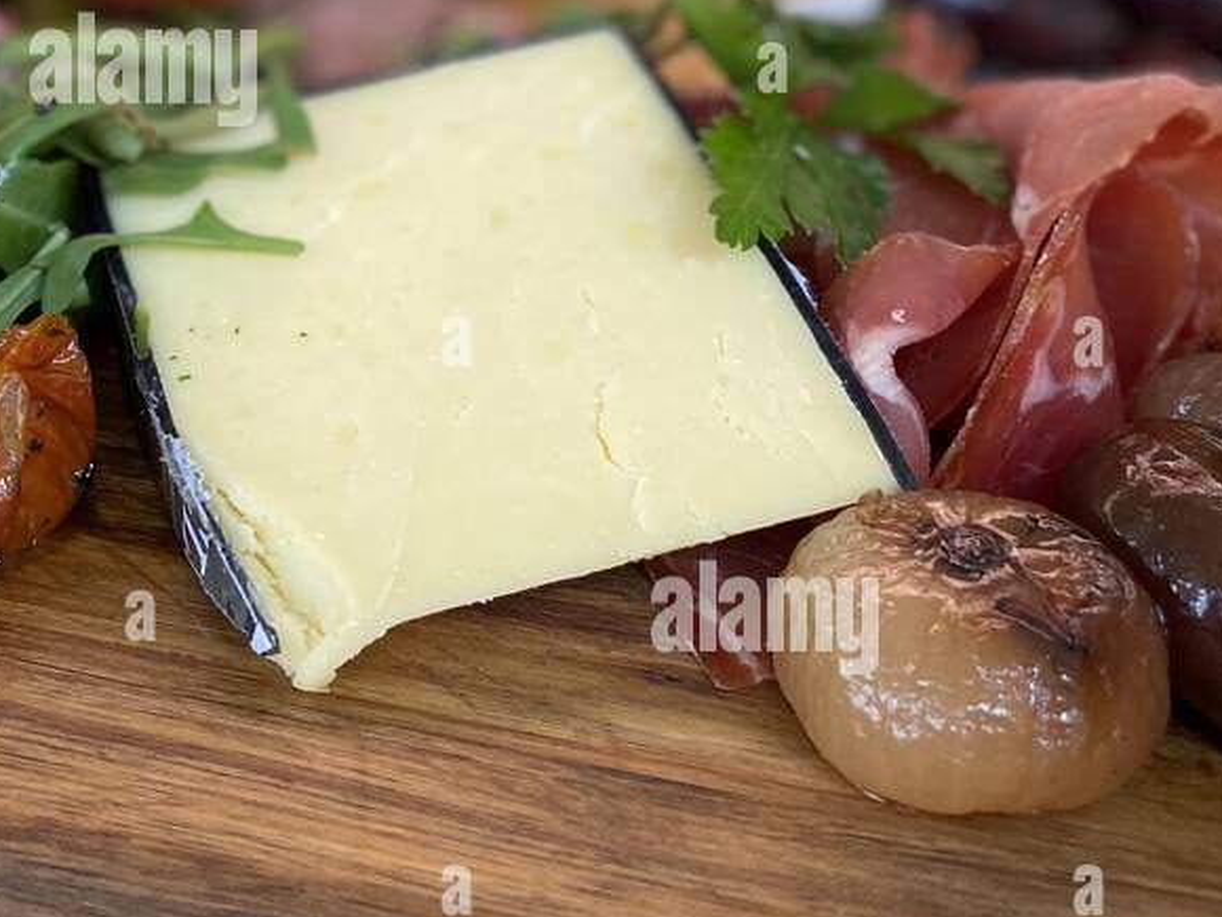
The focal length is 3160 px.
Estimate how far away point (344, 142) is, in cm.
44.1
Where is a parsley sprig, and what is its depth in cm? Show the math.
Position in the image: (807, 114)
Opposite edges: (647, 11), (1003, 199)
Span in pixels = √((1003 - 647)² + (199 - 11)²) = 403 px
Real span ≈ 5.6 cm
Depth = focal length × real span / span in pixels = 3160 × 5.6 / 403 = 43.9 cm
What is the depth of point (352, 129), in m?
0.44
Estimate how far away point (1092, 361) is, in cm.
41.7
